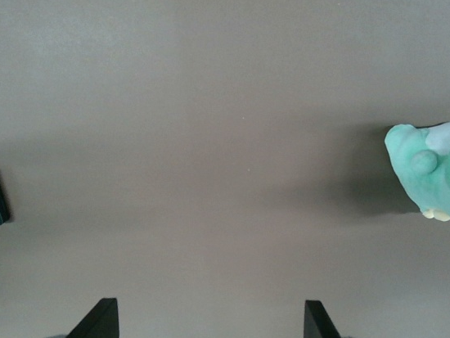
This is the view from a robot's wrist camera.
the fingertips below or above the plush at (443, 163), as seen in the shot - below
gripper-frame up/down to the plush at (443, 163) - 7 centimeters up
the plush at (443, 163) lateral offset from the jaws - 22 centimeters to the right
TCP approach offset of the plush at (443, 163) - 16 centimeters
